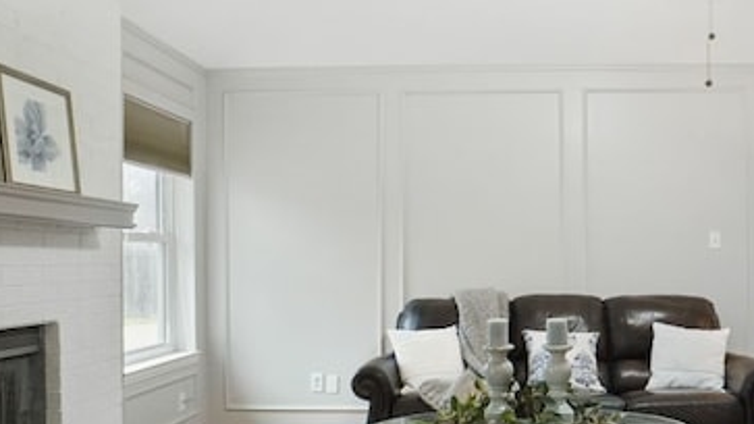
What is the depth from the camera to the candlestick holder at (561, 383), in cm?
293.4
